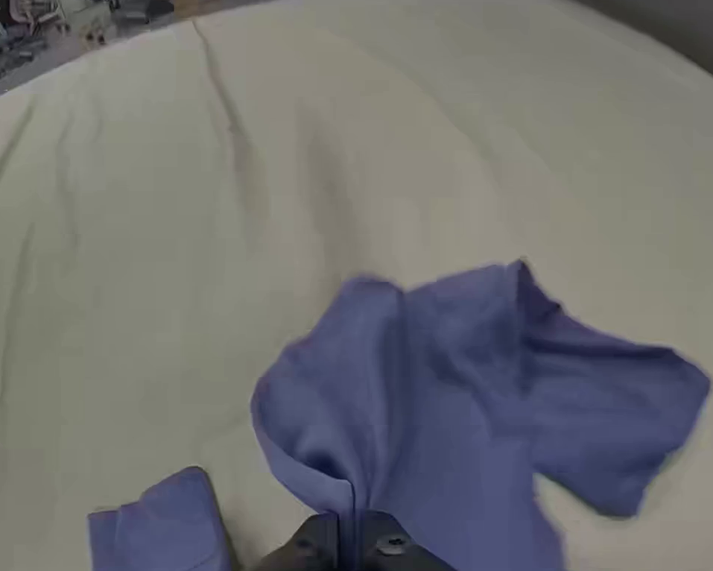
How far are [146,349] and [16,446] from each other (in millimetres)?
119

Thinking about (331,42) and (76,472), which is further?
(331,42)

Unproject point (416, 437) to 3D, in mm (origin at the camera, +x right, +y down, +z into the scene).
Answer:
(27, 66, 178)

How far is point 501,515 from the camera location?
6.18 inches

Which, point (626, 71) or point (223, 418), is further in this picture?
point (626, 71)

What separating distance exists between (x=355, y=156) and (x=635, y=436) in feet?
1.023

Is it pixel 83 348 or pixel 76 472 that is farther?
pixel 83 348

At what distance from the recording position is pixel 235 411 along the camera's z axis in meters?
0.229

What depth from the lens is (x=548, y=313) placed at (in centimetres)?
24.6

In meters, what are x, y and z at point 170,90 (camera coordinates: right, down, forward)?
(-0.253, -0.278, 0.520)

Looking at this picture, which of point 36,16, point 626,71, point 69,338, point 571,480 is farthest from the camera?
point 36,16

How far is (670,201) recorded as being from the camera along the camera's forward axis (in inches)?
13.59

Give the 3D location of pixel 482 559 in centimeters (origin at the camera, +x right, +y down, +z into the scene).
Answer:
(5.3, 11.1, 14.6)

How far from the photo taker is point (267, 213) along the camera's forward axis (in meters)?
0.333

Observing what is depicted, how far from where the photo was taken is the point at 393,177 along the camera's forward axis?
35.8 cm

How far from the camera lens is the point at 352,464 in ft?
0.524

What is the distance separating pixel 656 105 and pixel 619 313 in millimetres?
434

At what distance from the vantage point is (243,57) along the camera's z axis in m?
0.577

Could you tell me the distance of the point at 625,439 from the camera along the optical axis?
174 millimetres

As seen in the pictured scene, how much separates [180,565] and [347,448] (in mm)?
110

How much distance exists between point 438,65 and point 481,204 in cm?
29.8

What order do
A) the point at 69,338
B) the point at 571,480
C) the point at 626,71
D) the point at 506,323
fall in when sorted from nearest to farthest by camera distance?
the point at 571,480, the point at 506,323, the point at 69,338, the point at 626,71
